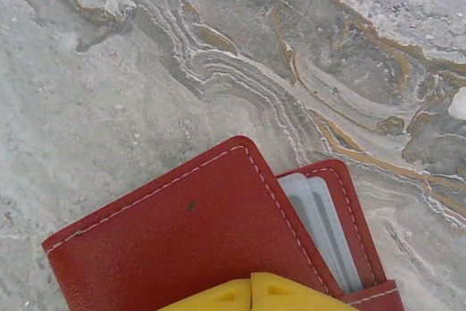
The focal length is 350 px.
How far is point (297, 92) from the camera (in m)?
0.092
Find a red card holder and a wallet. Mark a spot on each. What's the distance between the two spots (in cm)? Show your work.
Red card holder: pixel (379, 301), depth ≈ 8.4 cm
Wallet: pixel (217, 222), depth ≈ 8.4 cm
Gap across the image ≈ 4.3 cm
Depth gap = 8.4 - 8.4 = 0.0 cm
Distance = √(gap across the image² + depth gap²) = √(4.3² + 0.0²) = 4.3 cm
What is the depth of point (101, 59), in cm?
8.7
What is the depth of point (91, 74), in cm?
8.6
